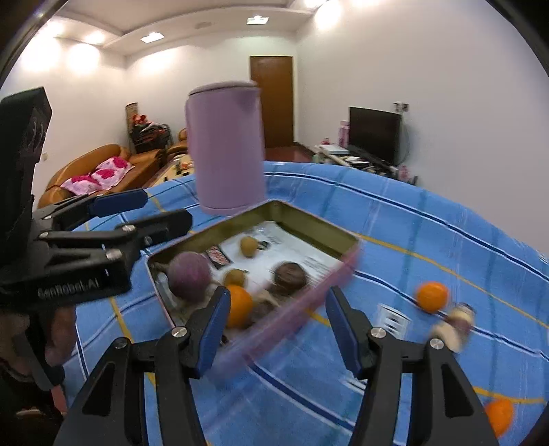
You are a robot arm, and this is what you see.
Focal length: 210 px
Along the viewing direction, how far away is point (395, 268)? In cm, please. A rough figure will do.
24 centimeters
Which object, point (111, 177) or point (268, 196), has more distance to the camera?
Point (111, 177)
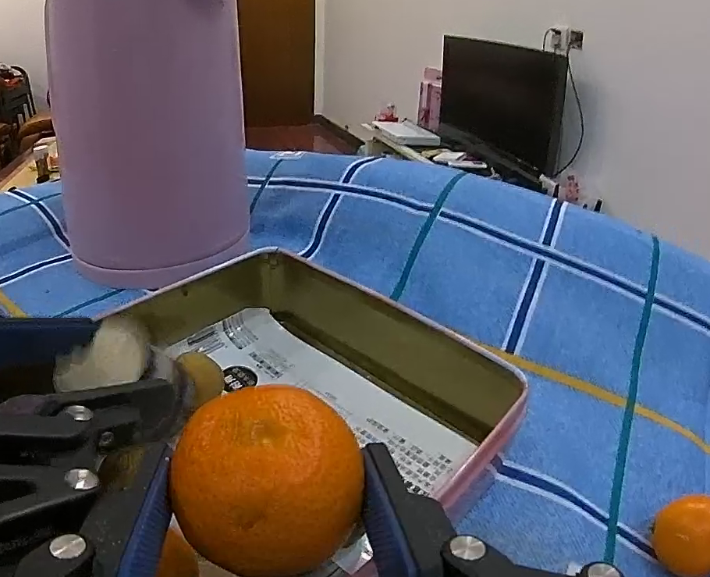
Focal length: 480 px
Along the viewing direction, how far away is point (2, 485)? In cm, please. A rough figure will do.
7 centimeters
Which object, point (32, 77) or point (86, 83), has more distance to the camera?
Point (32, 77)
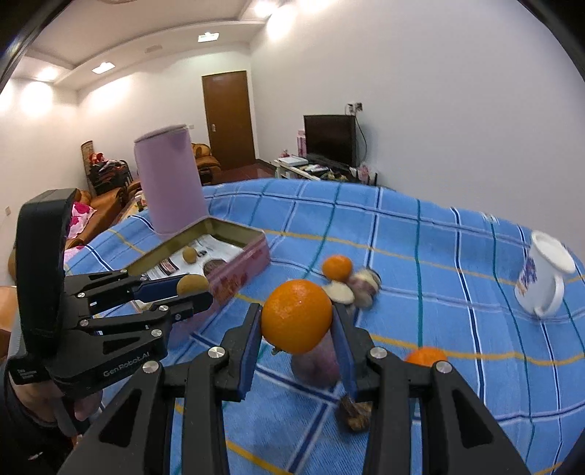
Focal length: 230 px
Along the viewing direction, how far away is point (435, 199)? In cm, please. A rough figure will do.
121 centimeters
Which object, point (367, 158) or point (450, 208), has more distance to the camera?
Point (367, 158)
